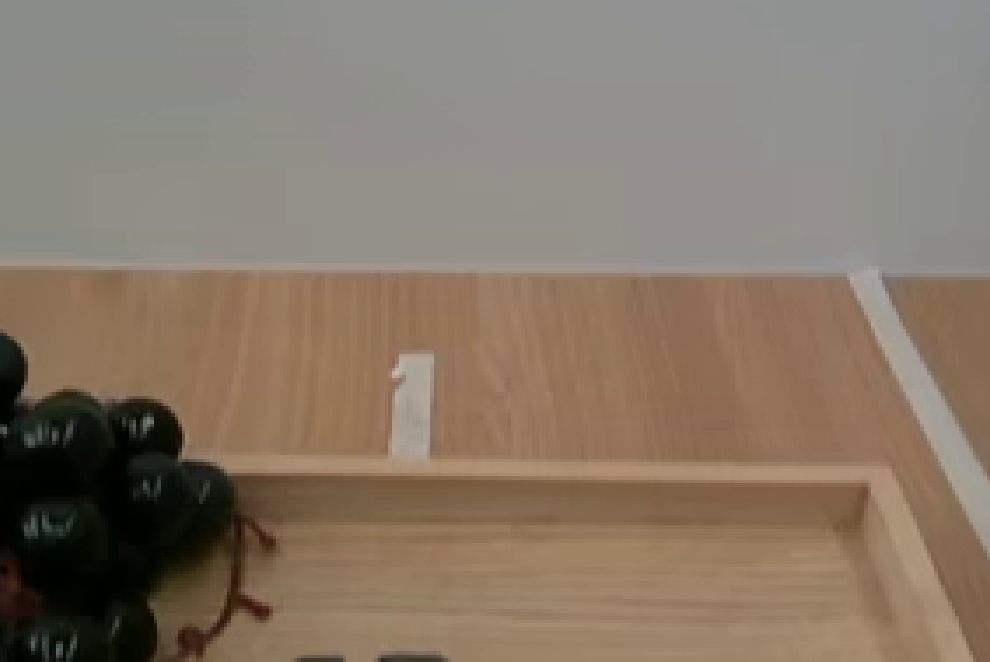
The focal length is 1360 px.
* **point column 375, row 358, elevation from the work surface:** 0 cm.
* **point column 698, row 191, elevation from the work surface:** 3 cm.
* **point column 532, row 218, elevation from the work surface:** 2 cm.
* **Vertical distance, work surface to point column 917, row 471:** 0 cm.
